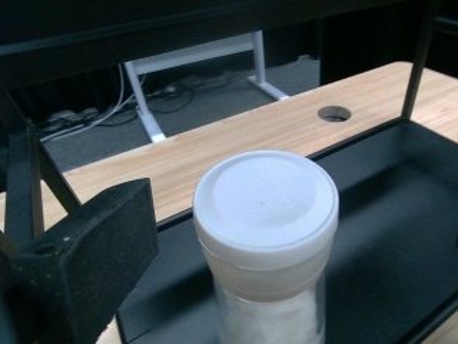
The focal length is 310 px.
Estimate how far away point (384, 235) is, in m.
0.272
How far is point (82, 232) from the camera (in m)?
0.061
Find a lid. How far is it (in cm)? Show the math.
Location: (265, 202)
Endpoints: (193, 209), (337, 209)
Span in pixels = 337 - 193 = 144 px
Actual span: about 5.3 cm
Depth = focal length * actual span / span in pixels = 310 * 5.3 / 144 = 11.4 cm
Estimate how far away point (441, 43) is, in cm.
92.5
